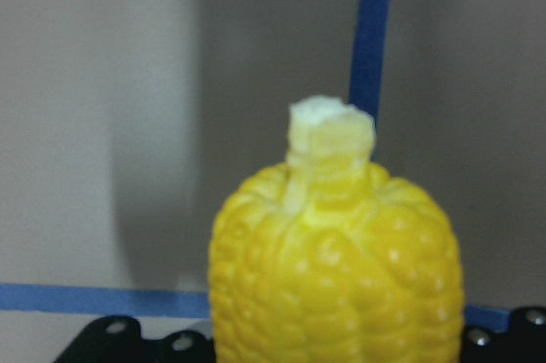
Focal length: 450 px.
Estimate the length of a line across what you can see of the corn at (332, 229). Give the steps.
Real span: about 5.5 cm
Edges: (213, 229), (451, 229)
Span in pixels = 451 - 213 = 238 px
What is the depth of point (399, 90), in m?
0.151
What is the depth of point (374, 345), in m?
0.092
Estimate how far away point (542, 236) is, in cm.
16.0
